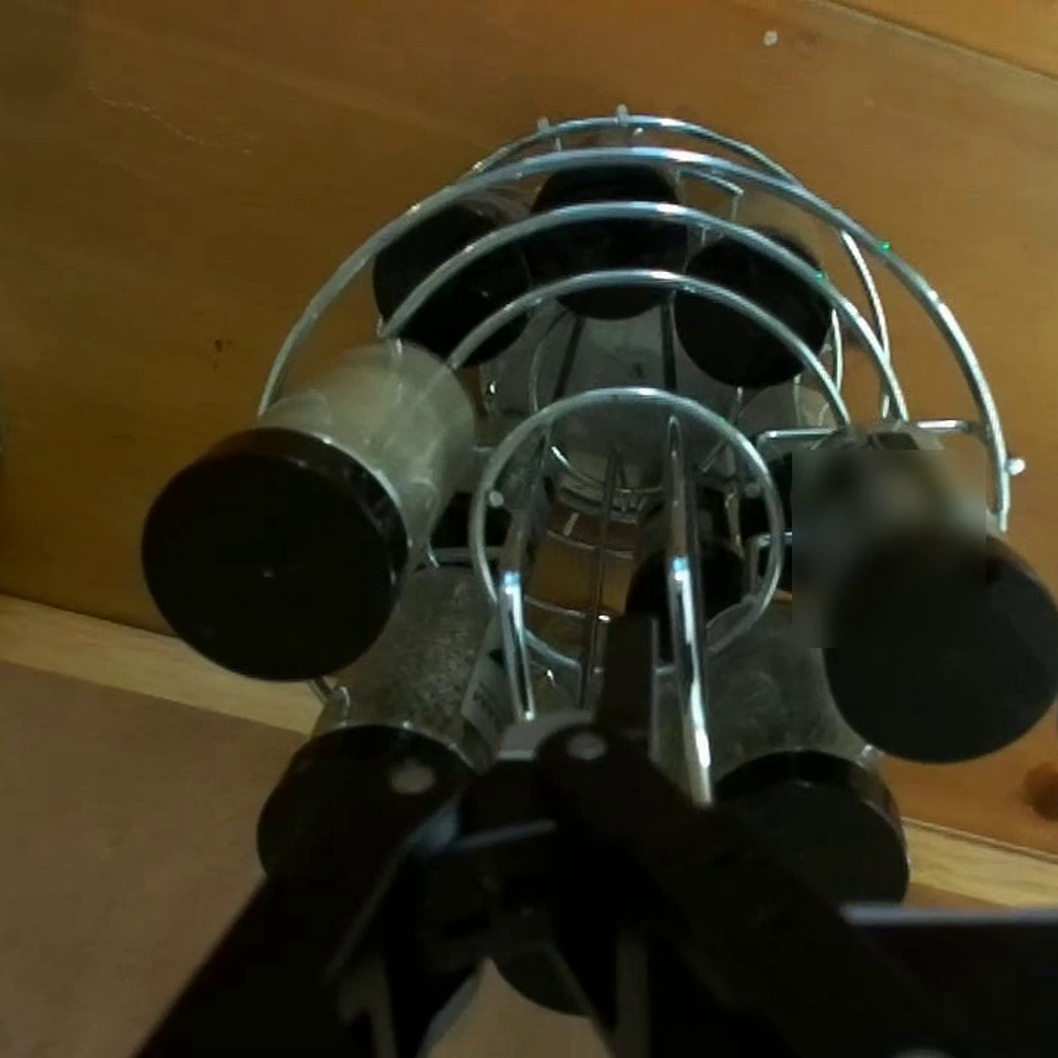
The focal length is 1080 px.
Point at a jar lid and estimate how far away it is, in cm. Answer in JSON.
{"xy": [274, 541], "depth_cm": 18.2}
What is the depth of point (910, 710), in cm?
19.7
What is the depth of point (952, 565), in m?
0.185
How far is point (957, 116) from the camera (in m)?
0.366
